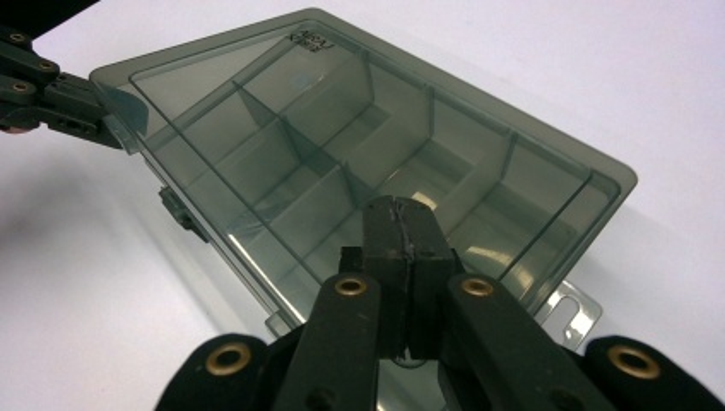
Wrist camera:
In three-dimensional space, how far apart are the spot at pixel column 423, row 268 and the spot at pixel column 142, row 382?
~175 mm
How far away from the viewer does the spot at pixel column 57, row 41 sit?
~352 mm
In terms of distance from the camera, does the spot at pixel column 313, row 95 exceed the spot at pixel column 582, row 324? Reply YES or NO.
YES
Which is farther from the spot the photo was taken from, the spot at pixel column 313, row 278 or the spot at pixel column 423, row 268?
the spot at pixel column 313, row 278
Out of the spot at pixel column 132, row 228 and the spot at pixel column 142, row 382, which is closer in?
the spot at pixel column 142, row 382
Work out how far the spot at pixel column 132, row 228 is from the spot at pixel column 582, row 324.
~240 mm
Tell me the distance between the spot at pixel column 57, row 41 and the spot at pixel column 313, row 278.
~366 mm
